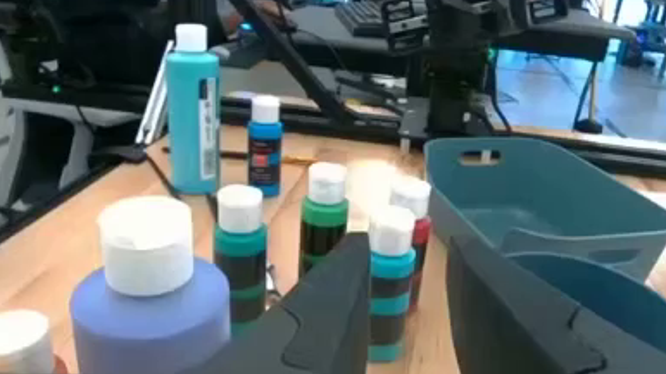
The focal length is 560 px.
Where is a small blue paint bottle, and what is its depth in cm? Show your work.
Pixel: (266, 128)
Edges: (264, 95), (264, 195)
Apparent span = 195 - 95 = 100 px
True span ~ 10.0 cm
Depth = focal length * true span / apparent span = 560 * 10.0 / 100 = 56.0 cm
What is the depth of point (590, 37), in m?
1.047
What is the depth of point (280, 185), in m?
0.577
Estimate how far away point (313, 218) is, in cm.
38.8
